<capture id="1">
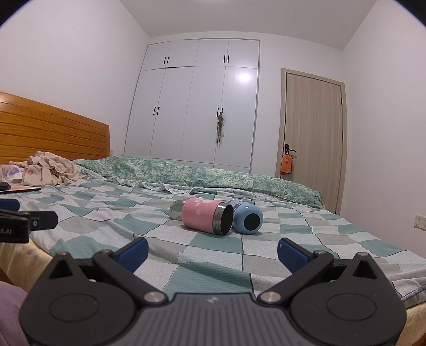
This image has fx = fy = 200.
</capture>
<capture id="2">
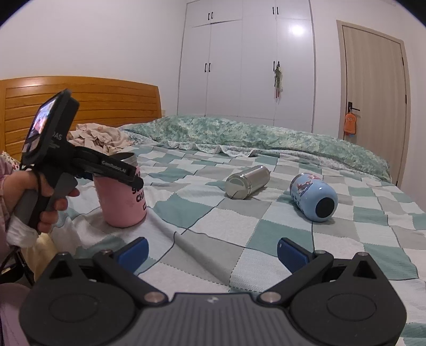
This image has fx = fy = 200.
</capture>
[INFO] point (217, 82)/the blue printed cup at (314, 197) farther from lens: Point (217, 82)
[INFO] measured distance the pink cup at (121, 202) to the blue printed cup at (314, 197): 35 centimeters
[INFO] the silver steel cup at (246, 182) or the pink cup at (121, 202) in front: The pink cup
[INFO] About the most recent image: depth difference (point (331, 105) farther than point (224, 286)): 151 centimeters
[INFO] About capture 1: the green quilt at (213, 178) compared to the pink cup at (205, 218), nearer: The pink cup
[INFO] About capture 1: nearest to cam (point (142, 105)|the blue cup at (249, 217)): The blue cup at (249, 217)
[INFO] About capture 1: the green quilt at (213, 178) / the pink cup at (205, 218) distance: 76 centimeters
